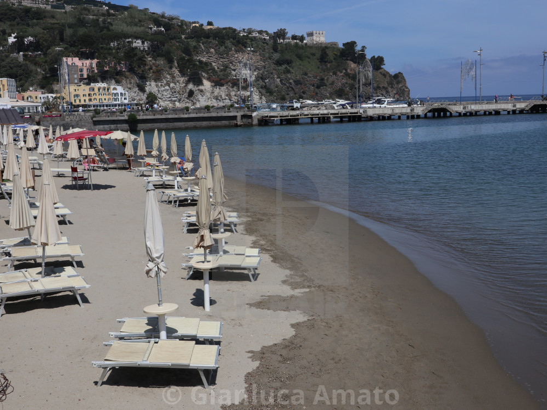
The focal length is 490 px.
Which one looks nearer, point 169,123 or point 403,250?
point 403,250

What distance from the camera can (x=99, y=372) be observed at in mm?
5738

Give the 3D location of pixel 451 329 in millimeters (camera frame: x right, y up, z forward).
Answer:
(2801, -1951, 7604)

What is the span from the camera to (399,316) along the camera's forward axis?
7935 mm

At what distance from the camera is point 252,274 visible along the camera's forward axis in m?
9.38

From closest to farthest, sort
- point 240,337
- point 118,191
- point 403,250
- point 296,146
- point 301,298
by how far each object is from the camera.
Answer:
point 240,337 → point 301,298 → point 403,250 → point 118,191 → point 296,146

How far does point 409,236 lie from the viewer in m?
13.4

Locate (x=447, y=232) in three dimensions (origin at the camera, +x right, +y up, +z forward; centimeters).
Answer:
(498, -78, 1381)

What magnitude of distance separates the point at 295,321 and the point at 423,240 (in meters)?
6.80

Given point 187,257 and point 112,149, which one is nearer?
point 187,257

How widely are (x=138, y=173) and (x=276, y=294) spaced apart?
635 inches

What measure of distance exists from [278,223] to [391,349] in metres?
7.92

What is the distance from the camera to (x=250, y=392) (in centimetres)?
549

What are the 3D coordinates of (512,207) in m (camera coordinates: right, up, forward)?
(8.62, -0.08, 17.44)

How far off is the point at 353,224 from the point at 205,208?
790 cm

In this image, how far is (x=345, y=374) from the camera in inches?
238

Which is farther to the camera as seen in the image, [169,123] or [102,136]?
[169,123]

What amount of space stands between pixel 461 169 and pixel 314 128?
149 ft

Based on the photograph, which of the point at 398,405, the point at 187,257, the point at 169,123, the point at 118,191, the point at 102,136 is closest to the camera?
the point at 398,405

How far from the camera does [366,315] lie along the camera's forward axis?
790 centimetres

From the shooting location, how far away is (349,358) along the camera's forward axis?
21.1 ft

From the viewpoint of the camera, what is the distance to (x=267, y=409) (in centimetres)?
520

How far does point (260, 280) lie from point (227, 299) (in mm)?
1144
